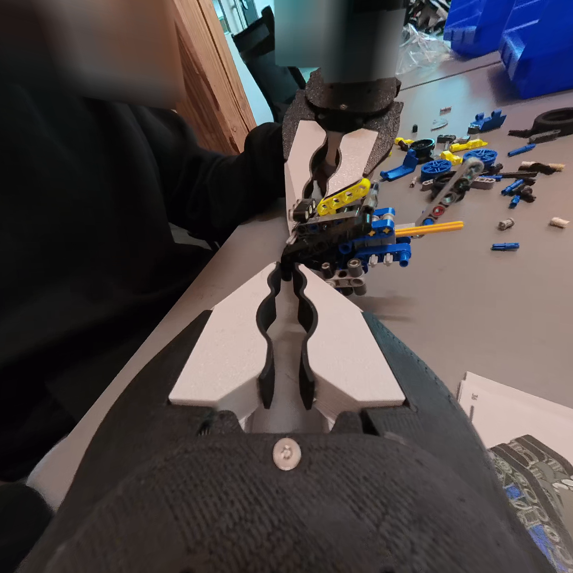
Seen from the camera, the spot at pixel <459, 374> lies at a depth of 5.8 inches.
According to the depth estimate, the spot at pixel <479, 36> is 20.3 inches from the camera.
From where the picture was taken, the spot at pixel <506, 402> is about 5.1 inches away.
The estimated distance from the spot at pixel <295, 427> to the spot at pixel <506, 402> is 4.7 inches.
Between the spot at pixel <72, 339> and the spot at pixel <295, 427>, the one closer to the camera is the spot at pixel <295, 427>.
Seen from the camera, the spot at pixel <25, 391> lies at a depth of 9.2 inches.
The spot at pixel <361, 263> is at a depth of 5.6 inches.
